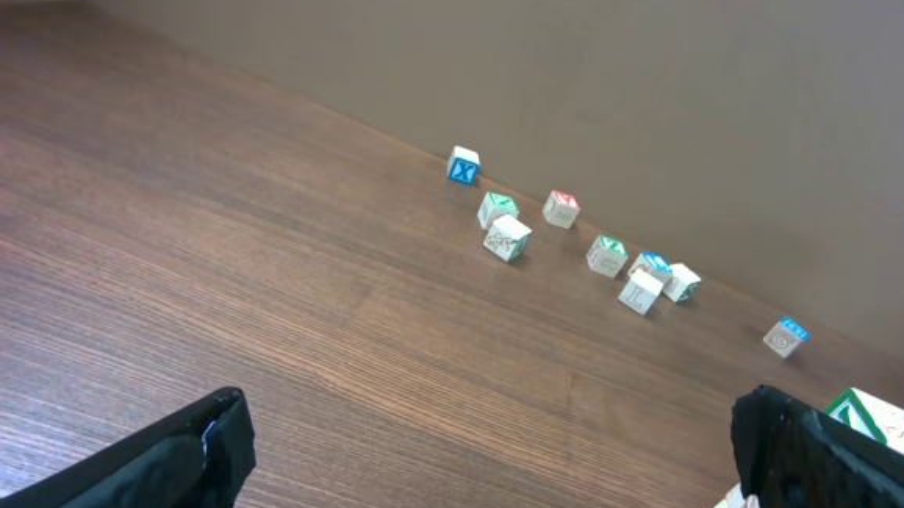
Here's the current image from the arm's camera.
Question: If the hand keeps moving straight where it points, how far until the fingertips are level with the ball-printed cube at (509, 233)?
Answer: 14 in

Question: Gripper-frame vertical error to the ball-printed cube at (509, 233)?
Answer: down: 5 in

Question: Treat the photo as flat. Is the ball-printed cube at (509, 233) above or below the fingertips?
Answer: above

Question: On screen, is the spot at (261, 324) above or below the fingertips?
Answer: above

